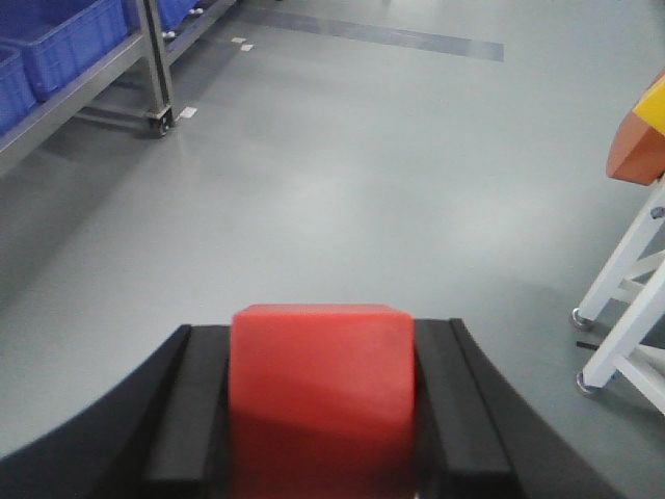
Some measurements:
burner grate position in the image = Not in this picture.
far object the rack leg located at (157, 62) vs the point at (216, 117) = point at (216, 117)
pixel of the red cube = (323, 359)
